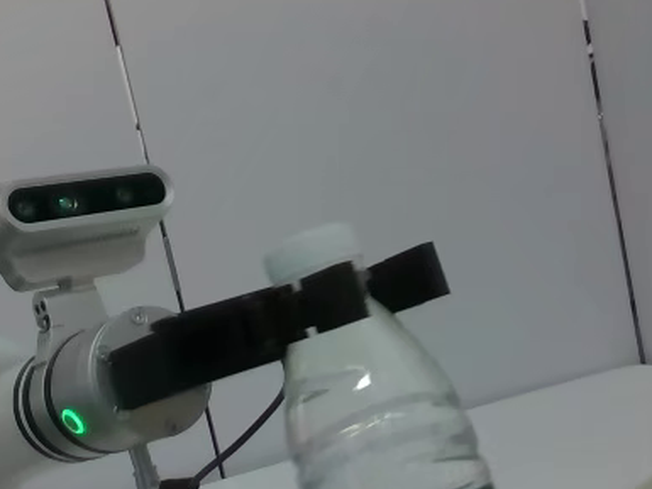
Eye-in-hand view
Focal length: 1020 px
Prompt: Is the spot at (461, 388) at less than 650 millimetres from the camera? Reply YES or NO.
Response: NO

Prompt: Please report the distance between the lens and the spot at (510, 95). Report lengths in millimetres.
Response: 908 millimetres

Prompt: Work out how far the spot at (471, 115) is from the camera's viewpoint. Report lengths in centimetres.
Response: 90.1 centimetres

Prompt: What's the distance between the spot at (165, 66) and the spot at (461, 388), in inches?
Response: 15.0 inches

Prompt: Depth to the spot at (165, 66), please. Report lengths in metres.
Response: 0.839 metres

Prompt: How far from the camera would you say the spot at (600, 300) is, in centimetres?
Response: 94.3 centimetres

